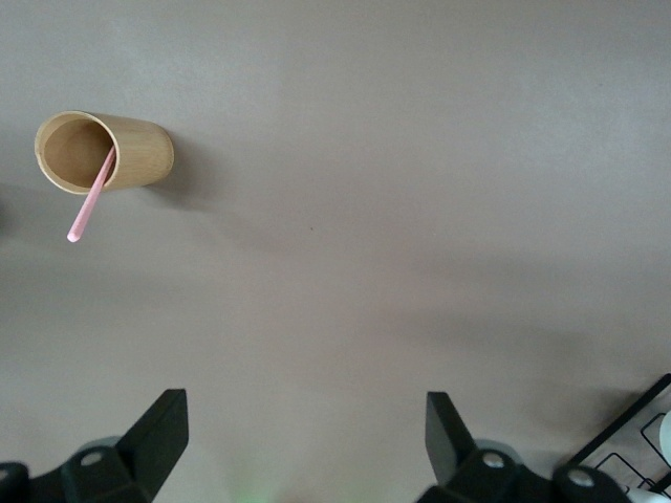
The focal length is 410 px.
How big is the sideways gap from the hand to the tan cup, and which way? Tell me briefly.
26.7 centimetres to the left, roughly.

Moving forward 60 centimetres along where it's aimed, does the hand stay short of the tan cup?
Nope.

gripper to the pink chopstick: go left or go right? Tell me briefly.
Hmm, left.

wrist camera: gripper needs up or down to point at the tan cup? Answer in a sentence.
It has to go up to point at the tan cup.

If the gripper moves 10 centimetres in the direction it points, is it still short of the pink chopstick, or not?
Yep.

